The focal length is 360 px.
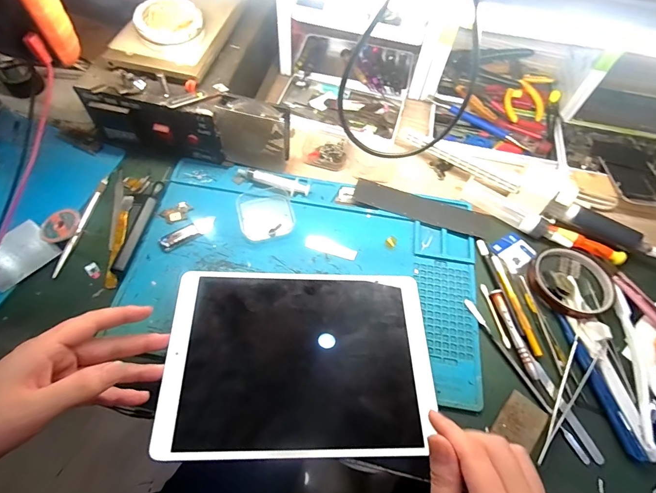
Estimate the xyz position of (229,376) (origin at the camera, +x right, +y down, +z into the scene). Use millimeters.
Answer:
(-92, 119, 324)

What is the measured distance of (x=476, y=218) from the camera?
17.69 inches

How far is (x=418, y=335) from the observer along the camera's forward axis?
1.188 ft

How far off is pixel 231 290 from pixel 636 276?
0.477 meters

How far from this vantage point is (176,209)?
428 millimetres

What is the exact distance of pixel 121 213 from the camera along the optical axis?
16.45 inches

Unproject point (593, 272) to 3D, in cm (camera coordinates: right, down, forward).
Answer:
(30.3, 3.0, 41.7)

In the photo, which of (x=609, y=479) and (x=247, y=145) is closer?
(x=609, y=479)

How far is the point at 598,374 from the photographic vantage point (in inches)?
14.17

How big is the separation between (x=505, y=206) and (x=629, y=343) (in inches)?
7.64

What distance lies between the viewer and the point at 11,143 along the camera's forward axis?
46.3cm

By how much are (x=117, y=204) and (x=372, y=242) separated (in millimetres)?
309

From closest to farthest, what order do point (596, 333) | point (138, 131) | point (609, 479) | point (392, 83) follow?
point (609, 479) → point (596, 333) → point (138, 131) → point (392, 83)

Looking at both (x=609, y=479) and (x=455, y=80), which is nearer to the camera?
(x=609, y=479)

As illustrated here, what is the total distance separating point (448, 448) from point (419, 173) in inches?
13.52

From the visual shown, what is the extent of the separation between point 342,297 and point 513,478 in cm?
20.3

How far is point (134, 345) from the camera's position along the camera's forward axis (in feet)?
1.023

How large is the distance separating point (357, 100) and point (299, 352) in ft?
1.295

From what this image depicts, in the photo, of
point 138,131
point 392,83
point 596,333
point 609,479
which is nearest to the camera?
point 609,479

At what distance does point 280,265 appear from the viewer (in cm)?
40.3

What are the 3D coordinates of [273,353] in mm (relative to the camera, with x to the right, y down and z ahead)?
(-53, 103, 339)

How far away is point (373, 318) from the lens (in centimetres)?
36.7
